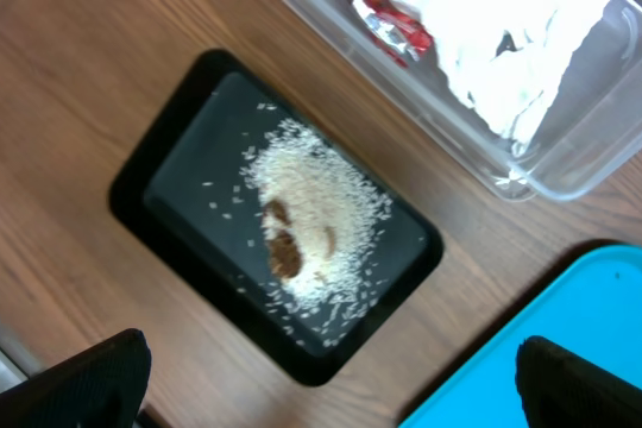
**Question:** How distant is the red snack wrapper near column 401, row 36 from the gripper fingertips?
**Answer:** Something like 26.4 cm.

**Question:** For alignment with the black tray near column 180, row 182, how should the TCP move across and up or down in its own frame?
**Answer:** To center the black tray near column 180, row 182 on the tool axis, the gripper moves 15.5 cm to the left and 6.6 cm down.

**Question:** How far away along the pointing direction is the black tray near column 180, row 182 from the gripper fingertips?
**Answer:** 28.7 cm along the approach axis.

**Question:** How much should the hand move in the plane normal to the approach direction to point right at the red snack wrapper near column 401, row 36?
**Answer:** You'd move 4.9 cm to the right and 6.6 cm up.

